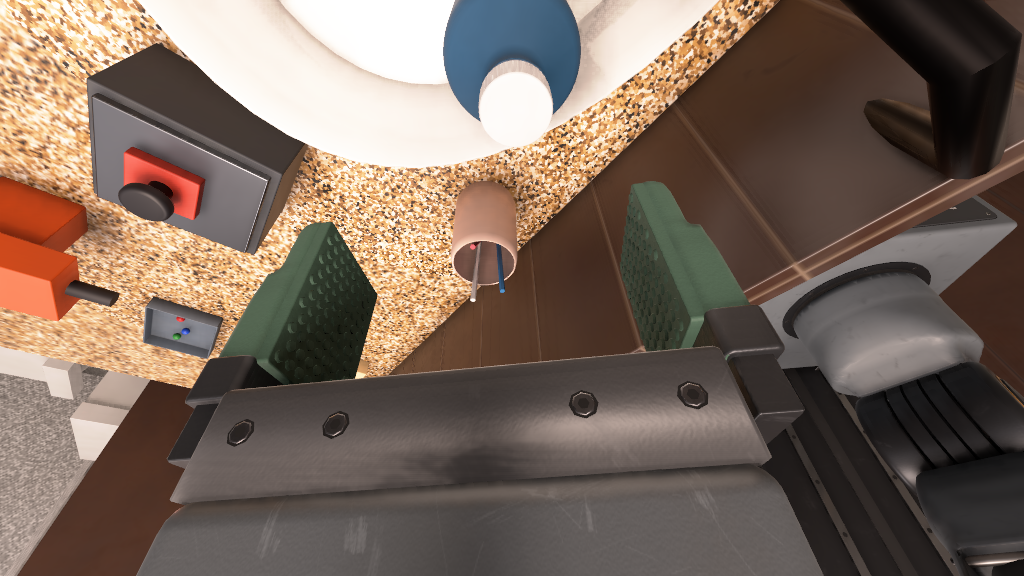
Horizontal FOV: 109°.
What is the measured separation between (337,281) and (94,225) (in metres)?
0.638

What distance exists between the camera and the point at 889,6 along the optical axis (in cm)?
13.3

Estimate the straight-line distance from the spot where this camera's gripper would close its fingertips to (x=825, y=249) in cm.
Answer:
22.2

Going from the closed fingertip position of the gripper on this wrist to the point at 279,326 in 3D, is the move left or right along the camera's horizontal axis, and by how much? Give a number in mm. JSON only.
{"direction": "left", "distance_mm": 49}

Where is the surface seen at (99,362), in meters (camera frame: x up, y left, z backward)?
(-0.152, 0.840, -0.752)

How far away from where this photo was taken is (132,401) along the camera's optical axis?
1.392 meters

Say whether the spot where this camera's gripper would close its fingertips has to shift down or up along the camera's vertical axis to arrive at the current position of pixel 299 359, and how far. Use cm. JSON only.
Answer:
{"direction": "down", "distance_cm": 3.3}

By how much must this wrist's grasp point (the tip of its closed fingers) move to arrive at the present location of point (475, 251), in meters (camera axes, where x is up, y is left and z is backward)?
(0.033, 0.039, -0.349)

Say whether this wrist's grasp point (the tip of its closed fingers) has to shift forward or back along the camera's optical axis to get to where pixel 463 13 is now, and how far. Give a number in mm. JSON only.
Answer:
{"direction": "forward", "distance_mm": 69}

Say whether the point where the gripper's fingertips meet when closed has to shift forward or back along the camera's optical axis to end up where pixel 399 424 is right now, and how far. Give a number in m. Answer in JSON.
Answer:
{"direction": "back", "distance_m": 0.067}

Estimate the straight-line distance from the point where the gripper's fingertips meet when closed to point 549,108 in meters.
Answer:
0.089

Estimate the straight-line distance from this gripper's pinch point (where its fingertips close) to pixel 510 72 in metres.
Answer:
0.089

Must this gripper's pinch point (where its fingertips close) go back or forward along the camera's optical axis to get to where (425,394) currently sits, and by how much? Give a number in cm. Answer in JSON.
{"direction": "back", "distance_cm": 6.4}

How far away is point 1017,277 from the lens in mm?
1120

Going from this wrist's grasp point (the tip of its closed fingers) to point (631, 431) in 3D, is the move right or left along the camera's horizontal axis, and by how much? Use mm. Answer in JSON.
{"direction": "right", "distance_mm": 27}

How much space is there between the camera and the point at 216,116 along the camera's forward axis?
1.112 ft

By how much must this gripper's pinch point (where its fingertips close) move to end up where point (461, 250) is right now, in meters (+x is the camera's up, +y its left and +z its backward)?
(0.032, 0.054, -0.331)

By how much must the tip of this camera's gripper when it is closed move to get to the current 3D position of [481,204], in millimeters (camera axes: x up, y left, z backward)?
(82, 27, -296)

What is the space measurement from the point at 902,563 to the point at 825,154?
525mm

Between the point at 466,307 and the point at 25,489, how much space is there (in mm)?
2237
